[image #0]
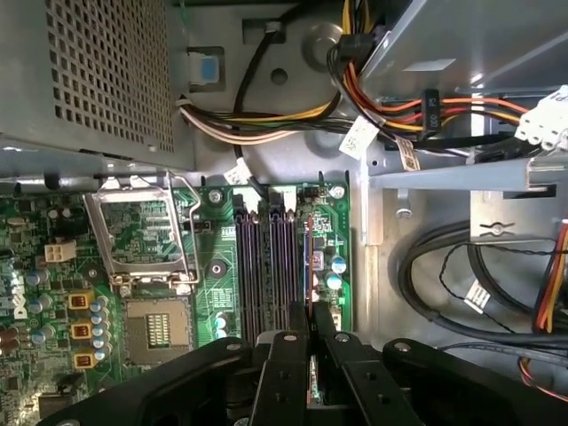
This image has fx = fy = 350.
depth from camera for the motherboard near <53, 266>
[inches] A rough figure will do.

8

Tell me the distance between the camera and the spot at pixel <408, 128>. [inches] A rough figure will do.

7

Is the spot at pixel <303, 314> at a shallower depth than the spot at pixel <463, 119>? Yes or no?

yes

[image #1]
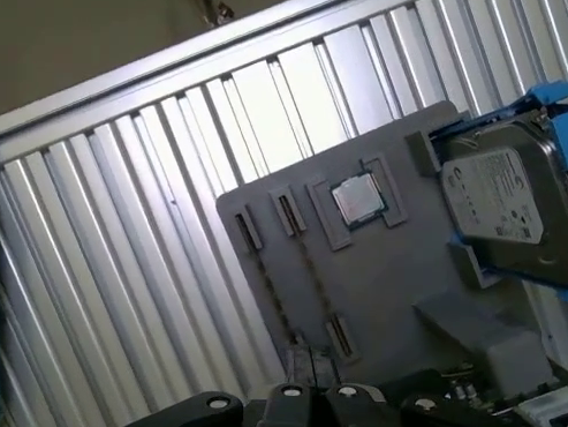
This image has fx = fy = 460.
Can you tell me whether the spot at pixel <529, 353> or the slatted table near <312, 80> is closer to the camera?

spot at pixel <529, 353>

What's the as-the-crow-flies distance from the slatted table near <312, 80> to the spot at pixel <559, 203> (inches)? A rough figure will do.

8

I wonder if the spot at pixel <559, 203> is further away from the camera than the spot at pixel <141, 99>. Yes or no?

no

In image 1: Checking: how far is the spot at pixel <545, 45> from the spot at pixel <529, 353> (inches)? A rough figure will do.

10

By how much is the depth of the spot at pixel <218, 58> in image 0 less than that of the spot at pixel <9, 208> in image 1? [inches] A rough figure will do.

6

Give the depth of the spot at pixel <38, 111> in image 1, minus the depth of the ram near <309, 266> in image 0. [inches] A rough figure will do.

6

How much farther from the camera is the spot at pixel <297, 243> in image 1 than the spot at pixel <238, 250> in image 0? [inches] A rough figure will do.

6

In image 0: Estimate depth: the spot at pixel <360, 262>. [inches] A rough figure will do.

9

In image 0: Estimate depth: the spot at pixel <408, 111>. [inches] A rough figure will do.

7

